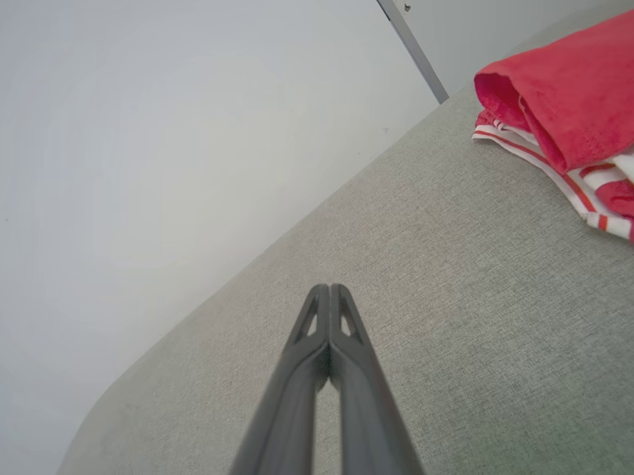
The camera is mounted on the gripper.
The distance between the lens and the surface at (130, 28) is 48.4 cm.
For the garment seen at (605, 99) versus the surface at (11, 43), the deeper object is the surface at (11, 43).
The surface at (130, 28) and the garment seen at (605, 99) are 58.8 cm apart.
Looking through the camera, the surface at (309, 149) is about 60.1 cm away.
distance from the surface at (567, 280) to the surface at (209, 92) is roughly 55.5 cm
The distance between the lens and the surface at (20, 30) is 45.7 cm.
Looking through the camera, the surface at (567, 280) is about 16.2 cm away.
